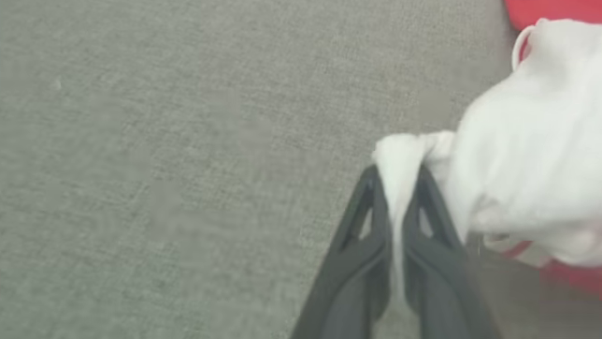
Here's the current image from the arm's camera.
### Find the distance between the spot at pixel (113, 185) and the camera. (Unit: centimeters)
18.9 centimeters

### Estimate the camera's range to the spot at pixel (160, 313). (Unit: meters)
0.159 meters

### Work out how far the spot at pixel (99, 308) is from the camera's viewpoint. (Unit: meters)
0.161 meters

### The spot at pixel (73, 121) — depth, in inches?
8.2 inches

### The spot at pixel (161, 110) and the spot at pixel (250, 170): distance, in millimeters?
51 millimeters

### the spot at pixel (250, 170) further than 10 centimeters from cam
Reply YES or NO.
YES

